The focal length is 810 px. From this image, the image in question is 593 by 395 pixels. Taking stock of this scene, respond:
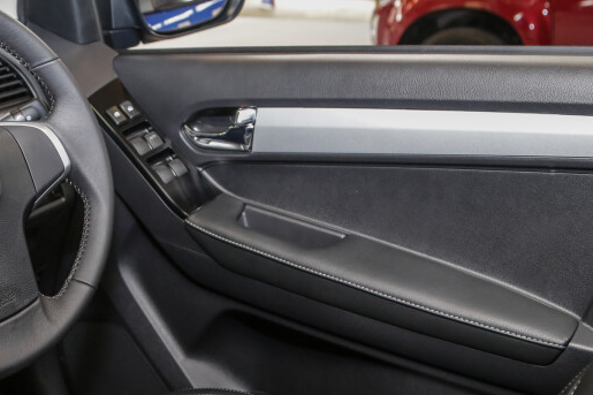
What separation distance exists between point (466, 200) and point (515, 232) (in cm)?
9

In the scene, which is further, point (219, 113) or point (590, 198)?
point (219, 113)

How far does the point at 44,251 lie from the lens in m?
1.36

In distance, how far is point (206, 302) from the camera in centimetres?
150

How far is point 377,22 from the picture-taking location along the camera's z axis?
3590 mm

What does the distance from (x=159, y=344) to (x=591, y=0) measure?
2127 mm

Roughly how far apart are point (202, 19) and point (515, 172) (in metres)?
0.74

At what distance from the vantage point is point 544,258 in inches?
49.6

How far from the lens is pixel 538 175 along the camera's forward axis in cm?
125

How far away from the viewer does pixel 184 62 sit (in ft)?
4.92

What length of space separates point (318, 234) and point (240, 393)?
393 mm

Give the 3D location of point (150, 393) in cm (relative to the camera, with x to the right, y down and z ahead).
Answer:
(-29, 38, 155)

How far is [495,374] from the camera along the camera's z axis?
4.11 ft

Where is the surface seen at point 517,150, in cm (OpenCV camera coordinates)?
(33, -7, 125)

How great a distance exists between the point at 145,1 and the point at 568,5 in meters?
1.89

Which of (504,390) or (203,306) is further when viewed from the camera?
(203,306)

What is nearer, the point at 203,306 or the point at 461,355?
the point at 461,355

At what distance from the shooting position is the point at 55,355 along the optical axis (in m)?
1.59

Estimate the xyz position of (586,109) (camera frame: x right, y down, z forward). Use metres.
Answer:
(0.41, -0.12, 1.21)

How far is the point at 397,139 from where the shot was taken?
52.2 inches

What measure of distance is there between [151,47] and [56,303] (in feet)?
2.47
